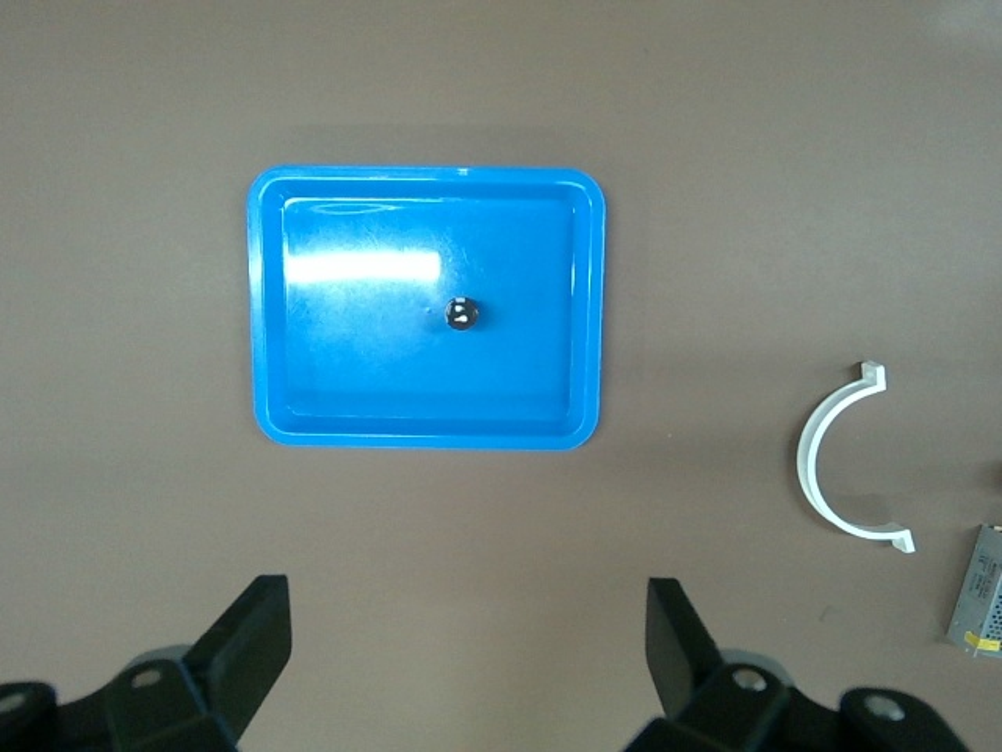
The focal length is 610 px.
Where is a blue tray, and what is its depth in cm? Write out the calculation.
Position in the image: (426, 298)
Edges: (251, 306), (601, 309)
Span in pixels = sqrt((601 - 251)**2 + (309 - 306)**2) = 350 px
True span ~ 33.3 cm
Distance from the camera = focal length * true span / span in pixels = 610 * 33.3 / 350 = 58.0 cm
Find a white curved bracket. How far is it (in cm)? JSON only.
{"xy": [871, 383], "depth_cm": 58.9}
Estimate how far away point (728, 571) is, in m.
0.635
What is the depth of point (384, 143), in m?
0.579
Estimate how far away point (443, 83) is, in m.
0.572
